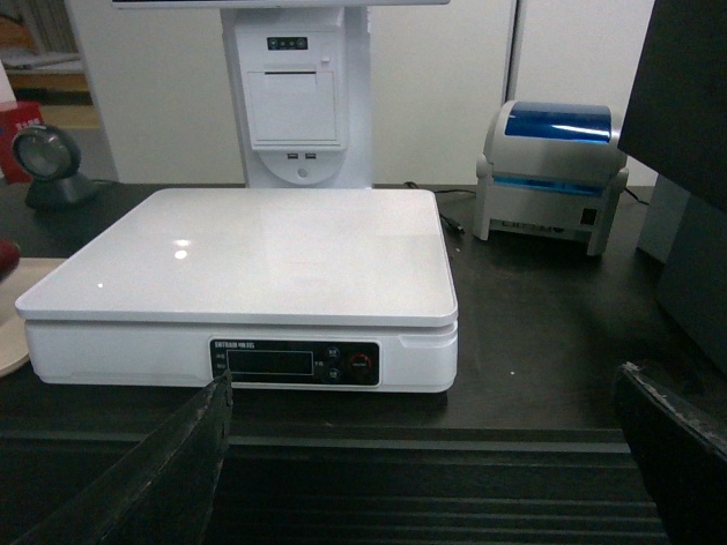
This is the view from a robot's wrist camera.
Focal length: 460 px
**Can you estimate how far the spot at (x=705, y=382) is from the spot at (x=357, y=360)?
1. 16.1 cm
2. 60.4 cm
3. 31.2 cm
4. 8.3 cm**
3. 31.2 cm

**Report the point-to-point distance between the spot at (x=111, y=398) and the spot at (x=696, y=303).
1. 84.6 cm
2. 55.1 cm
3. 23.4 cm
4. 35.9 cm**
2. 55.1 cm

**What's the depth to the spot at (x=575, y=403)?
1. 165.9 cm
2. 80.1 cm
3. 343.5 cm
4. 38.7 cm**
4. 38.7 cm

